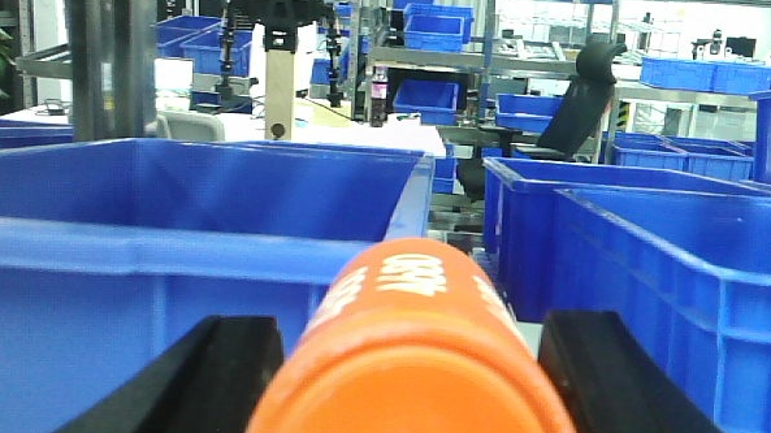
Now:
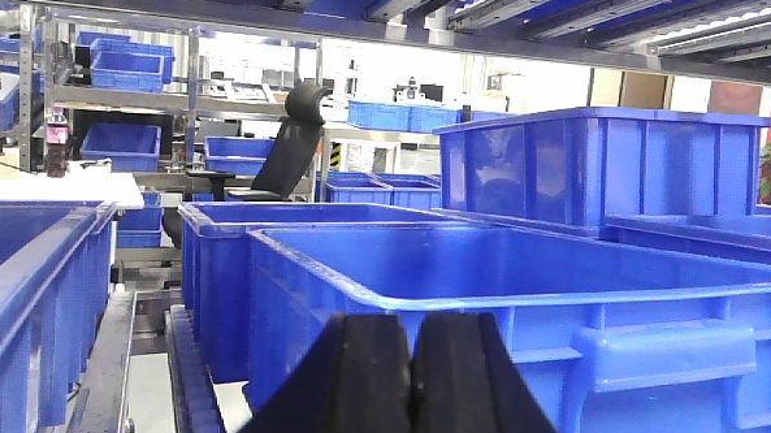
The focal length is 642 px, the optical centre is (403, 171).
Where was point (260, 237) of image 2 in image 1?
[569, 196]
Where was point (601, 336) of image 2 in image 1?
out of view
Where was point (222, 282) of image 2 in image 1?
[528, 233]
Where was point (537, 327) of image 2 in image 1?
out of view
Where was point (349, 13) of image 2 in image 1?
out of view
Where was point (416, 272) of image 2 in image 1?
[728, 246]
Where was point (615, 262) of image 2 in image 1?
out of view
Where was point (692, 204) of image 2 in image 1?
out of view
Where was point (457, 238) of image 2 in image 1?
out of view
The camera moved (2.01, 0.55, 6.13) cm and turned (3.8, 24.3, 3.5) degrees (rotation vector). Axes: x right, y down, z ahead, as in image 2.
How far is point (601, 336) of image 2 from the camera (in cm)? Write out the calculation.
Same point in image 1: out of view, so can't triangulate
Depth: about 30.6 cm
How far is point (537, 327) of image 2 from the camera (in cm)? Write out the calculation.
Same point in image 1: out of view, so can't triangulate
Depth: about 30.0 cm
